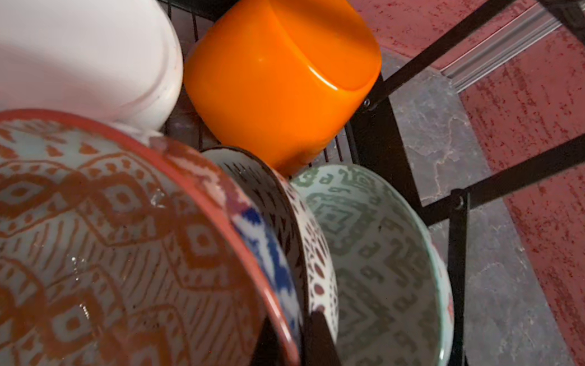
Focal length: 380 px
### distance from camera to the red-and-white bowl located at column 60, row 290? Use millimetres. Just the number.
139

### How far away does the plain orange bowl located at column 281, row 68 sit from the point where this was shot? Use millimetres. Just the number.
200

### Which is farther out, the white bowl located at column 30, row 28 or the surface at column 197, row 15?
surface at column 197, row 15

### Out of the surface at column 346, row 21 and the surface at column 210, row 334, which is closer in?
surface at column 210, row 334

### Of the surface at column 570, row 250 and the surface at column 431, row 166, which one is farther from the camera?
surface at column 570, row 250

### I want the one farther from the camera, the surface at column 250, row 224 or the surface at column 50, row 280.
surface at column 50, row 280

